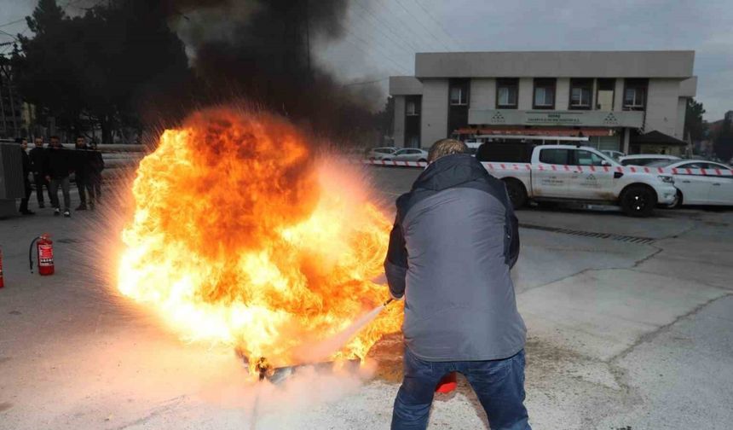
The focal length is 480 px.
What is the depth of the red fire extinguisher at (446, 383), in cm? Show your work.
Edge pixels: (436, 392), (456, 373)
Actual size ≈ 14.1 cm
Size in pixels = √((456 − 436)² + (392 − 373)²) = 28 px
Depth = focal length × actual size ÷ size in pixels = 480 × 14.1 ÷ 28 = 241.7 cm
